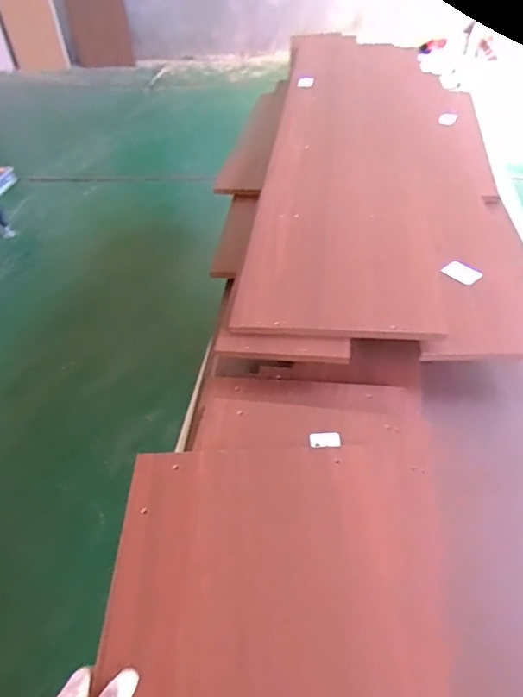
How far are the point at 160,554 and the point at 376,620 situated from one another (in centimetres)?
26.5

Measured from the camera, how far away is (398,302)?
33.70 inches

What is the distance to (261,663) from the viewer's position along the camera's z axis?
0.52 metres

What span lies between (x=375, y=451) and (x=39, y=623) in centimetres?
129.0

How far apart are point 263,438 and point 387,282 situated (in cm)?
38.8

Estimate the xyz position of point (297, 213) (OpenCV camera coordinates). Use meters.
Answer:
(0.078, -0.295, 1.055)

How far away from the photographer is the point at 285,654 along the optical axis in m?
0.53

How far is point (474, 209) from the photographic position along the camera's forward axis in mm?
1094

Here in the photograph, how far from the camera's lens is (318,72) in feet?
5.44

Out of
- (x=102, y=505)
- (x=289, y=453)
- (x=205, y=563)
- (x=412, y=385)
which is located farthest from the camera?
(x=102, y=505)

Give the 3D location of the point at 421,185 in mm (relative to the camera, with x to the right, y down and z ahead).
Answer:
(381, -387, 1150)

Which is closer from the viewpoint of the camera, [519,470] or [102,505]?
[519,470]

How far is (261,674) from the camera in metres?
0.52

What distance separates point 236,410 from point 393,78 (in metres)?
1.50

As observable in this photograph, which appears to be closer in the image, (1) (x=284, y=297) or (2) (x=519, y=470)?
(2) (x=519, y=470)

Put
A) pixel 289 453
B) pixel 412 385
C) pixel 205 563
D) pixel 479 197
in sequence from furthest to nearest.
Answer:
pixel 479 197 → pixel 412 385 → pixel 289 453 → pixel 205 563

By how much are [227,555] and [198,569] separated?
37 millimetres

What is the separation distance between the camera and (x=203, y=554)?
0.59 meters

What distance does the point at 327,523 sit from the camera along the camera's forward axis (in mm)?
615

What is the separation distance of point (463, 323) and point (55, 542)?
1457 mm

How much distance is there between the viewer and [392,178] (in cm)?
115.7

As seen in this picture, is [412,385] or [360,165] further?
[360,165]

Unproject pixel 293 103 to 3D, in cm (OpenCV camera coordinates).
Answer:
(9.8, -74.4, 146.4)
